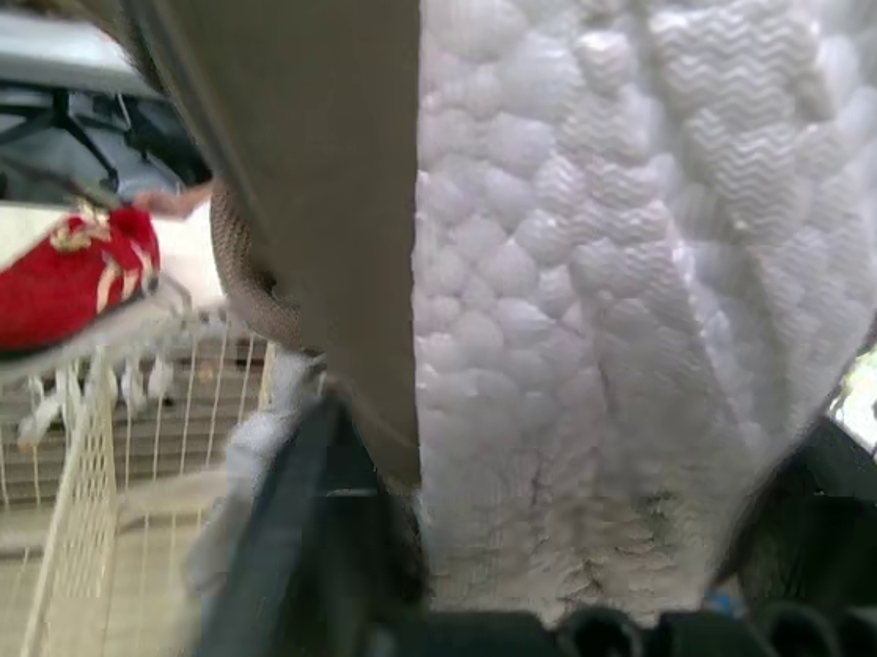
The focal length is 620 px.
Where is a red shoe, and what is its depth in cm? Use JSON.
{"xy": [91, 266], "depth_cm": 45.8}
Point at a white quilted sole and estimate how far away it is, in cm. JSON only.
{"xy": [693, 146], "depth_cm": 6.3}
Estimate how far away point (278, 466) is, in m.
0.07
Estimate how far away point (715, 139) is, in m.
0.06
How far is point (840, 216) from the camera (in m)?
0.07
